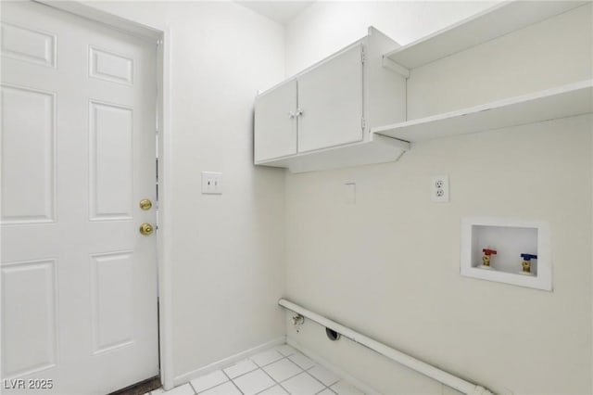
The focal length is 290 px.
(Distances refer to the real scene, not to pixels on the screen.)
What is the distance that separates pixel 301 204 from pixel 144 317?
1.13m

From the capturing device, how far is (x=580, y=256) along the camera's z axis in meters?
0.95

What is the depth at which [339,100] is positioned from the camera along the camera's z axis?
136 cm

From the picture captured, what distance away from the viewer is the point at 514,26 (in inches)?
42.1

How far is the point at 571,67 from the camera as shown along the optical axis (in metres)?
0.98

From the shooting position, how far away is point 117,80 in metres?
1.54

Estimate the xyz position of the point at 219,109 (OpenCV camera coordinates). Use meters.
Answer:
(-0.47, -0.54, 1.80)

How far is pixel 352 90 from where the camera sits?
130 centimetres

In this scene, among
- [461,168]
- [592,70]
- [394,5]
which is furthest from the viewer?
[394,5]

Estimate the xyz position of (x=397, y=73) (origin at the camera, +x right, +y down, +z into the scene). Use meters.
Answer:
(0.47, -0.58, 1.37)

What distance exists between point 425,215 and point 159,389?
1646 millimetres

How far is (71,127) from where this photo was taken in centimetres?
142

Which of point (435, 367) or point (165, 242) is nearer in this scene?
point (435, 367)

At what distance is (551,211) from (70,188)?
1999 mm

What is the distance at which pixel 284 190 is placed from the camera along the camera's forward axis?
83.7 inches

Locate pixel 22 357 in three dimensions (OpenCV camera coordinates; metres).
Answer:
(-1.21, 0.71, 1.30)

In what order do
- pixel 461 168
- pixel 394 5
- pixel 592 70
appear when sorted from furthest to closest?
pixel 394 5 > pixel 461 168 > pixel 592 70

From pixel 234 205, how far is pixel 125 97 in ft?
2.74

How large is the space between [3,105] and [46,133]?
176mm

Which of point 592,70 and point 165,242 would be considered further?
point 165,242

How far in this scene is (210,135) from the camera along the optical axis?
5.81 ft

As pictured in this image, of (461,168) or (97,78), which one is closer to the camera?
(461,168)

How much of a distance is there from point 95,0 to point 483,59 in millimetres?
1753
